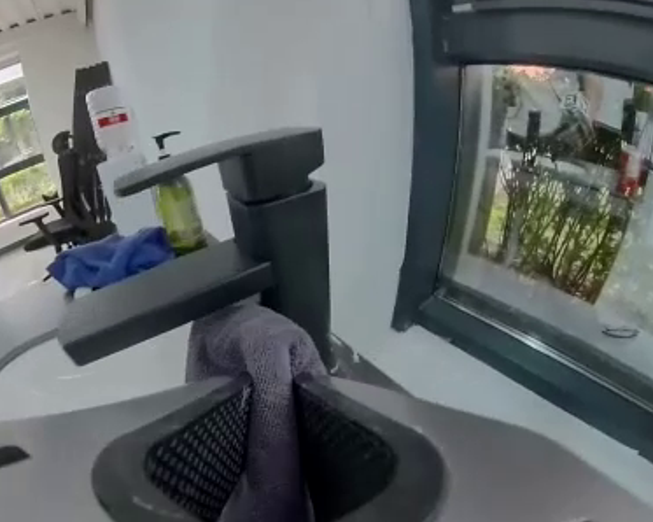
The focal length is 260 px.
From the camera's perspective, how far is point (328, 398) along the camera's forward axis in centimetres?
8.7

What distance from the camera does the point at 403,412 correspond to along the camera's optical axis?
0.075m

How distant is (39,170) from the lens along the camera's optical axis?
2.244 meters

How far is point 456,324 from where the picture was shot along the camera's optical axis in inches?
24.55

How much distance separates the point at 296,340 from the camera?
10.9 centimetres

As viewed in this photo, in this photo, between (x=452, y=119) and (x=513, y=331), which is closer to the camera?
(x=452, y=119)

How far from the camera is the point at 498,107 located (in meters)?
0.449

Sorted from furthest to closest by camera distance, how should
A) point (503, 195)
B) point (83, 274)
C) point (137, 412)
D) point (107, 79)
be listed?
point (107, 79) > point (503, 195) > point (83, 274) > point (137, 412)

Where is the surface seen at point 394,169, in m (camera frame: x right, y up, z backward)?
(0.117, 0.151, -0.430)

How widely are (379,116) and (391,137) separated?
1.73 inches

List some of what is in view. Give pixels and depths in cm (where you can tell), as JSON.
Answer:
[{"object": "grey microfibre cloth", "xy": [252, 498]}, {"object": "dark square sink faucet", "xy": [294, 235], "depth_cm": 13.2}]

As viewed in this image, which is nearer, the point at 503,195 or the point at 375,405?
the point at 375,405

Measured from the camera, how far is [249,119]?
390 mm

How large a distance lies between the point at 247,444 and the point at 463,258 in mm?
713

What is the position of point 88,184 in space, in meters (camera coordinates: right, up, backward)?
(-1.907, 0.614, -1.554)

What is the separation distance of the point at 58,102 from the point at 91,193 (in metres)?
1.871

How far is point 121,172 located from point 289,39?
5.403ft

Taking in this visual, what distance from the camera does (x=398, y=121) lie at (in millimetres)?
392
